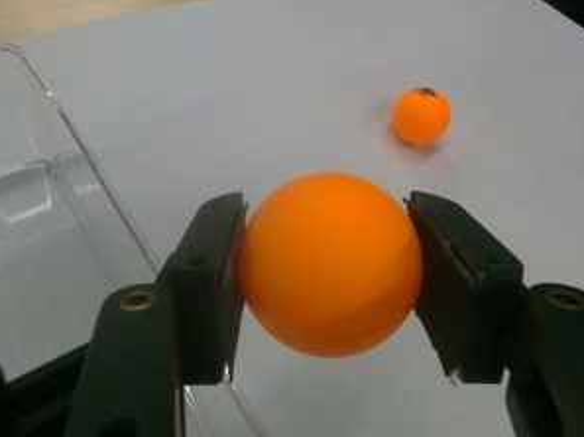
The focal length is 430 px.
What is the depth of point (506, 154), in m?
0.335
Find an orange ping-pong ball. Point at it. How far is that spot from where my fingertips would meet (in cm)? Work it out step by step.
Where the fingertips would meet: pixel (321, 229), depth ≈ 11.4 cm
Orange ping-pong ball: pixel (329, 249), depth ≈ 7.0 cm
Ahead = object depth - fingertip depth = 7.0 - 11.4 = -4.4 cm
Right of the fingertips ≈ -0.2 cm
Down from the fingertips ≈ 0.0 cm
Total distance = sqrt(ahead^2 + right^2 + down^2) = sqrt((-4.4)^2 + (-0.2)^2 + 0.0^2) = 4.4 cm
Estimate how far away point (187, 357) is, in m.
0.074
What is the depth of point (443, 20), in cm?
43.4
